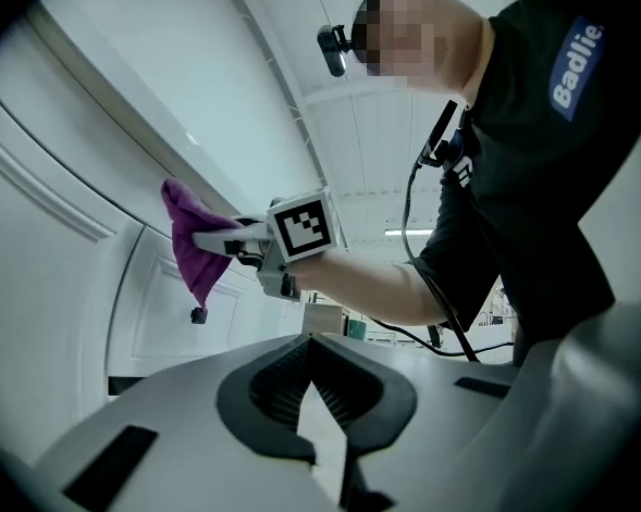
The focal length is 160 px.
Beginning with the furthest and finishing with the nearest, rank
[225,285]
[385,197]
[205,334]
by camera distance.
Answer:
[385,197]
[225,285]
[205,334]

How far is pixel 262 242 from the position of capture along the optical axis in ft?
0.619

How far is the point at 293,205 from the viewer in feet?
0.519

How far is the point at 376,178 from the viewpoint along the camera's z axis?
2.892 metres

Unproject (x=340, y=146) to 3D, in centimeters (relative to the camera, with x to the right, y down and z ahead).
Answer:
(33.8, -178.3, 237.2)

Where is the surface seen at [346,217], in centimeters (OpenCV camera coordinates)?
(63.4, -91.9, 389.4)

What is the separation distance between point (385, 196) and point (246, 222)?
11.324 ft

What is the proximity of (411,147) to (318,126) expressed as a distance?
1500mm

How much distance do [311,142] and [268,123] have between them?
112.5 centimetres

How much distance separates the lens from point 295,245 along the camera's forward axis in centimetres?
17.5

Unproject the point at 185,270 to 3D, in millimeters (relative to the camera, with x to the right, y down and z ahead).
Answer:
(-178, 19, 177)

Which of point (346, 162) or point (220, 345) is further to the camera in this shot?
point (346, 162)

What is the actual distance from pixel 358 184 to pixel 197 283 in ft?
11.045

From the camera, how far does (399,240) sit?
14.711 feet

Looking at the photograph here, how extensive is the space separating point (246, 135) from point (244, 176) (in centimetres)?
36.0

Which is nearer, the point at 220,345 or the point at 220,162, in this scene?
the point at 220,345

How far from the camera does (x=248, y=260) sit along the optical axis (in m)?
0.213

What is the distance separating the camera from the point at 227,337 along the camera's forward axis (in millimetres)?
321

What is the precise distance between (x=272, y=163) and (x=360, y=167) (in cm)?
190.2

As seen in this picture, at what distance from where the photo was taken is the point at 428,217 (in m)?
3.398

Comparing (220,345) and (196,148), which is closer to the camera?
(196,148)

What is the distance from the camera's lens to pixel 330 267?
21.3cm

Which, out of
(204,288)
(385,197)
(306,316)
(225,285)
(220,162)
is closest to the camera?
(204,288)
